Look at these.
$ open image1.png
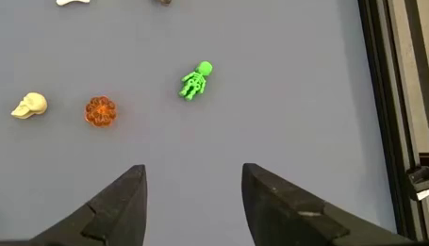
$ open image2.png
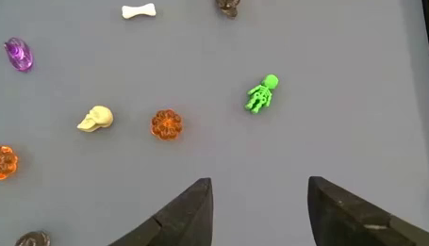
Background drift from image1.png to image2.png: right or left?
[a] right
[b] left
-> [a]
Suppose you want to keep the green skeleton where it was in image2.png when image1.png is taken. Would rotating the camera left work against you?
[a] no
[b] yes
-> [a]
